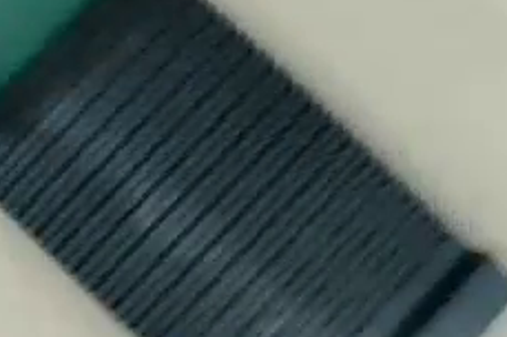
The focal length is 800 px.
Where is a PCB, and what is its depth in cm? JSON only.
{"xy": [18, 9], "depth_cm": 43.1}
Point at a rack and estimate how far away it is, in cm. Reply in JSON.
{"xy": [195, 242], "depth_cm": 46.3}
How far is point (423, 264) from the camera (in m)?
0.449
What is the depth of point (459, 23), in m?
0.479
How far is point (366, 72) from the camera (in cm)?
48.1
